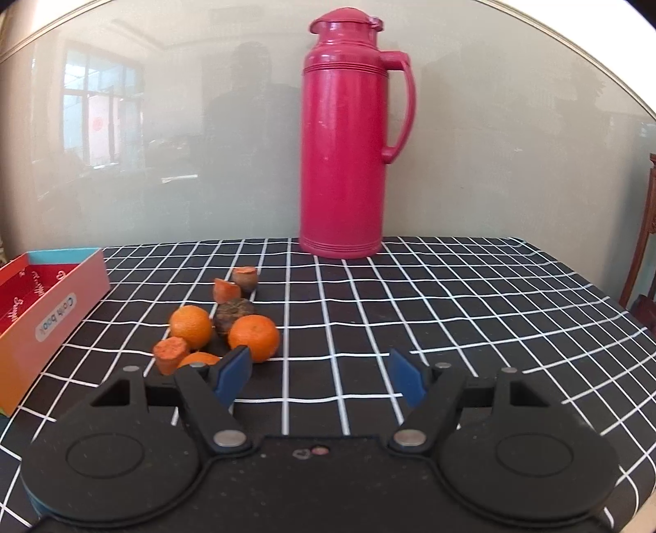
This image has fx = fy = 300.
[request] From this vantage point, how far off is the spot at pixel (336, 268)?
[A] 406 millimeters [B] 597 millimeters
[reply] A
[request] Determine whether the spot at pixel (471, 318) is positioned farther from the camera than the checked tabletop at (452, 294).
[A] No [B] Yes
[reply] A
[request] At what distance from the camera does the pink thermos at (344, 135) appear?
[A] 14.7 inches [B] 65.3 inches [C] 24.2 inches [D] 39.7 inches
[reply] A
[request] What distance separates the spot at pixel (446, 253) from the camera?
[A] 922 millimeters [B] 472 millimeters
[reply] B
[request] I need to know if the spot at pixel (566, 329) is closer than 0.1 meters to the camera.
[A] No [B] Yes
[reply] A
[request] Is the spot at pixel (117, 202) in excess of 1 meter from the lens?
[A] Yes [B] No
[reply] B
